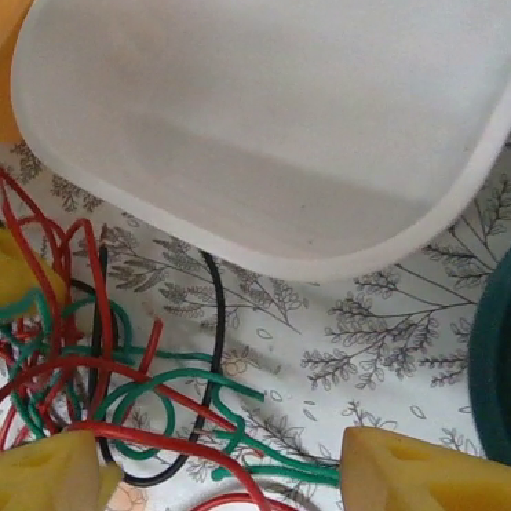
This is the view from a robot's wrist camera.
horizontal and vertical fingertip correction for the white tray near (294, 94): Right 3.3cm / up 3.7cm
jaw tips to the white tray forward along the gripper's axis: 15.9cm
